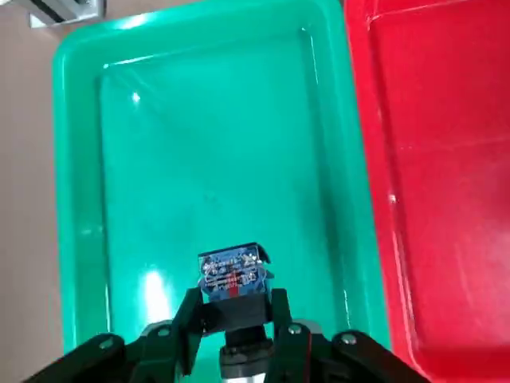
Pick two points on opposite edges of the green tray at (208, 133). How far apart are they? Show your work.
Physical size ≈ 26.3 cm
Edges: (57, 180), (365, 170)
Size in the image = √((365 − 57)² + (180 − 170)²) = 308 px
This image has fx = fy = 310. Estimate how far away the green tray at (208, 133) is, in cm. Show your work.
Distance = focal length × physical size ÷ size in the image = 310 × 26.3 ÷ 308 = 26.5 cm
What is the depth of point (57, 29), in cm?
31.3
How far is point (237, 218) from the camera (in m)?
0.274
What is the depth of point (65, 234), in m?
0.269
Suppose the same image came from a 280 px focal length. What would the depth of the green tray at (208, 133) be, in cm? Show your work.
Distance = focal length × physical size ÷ size in the image = 280 × 26.3 ÷ 308 = 23.9 cm
